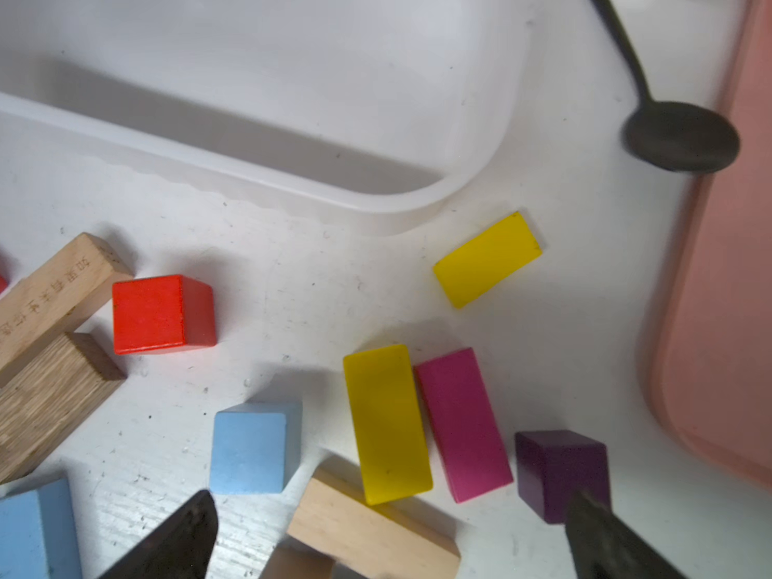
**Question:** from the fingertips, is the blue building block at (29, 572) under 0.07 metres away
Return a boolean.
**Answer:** false

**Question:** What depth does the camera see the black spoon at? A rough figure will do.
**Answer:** approx. 0.18 metres

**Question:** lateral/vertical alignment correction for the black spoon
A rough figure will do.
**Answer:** right: 0.15 metres; up: 0.08 metres

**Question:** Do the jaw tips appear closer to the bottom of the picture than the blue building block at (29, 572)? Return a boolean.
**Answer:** false

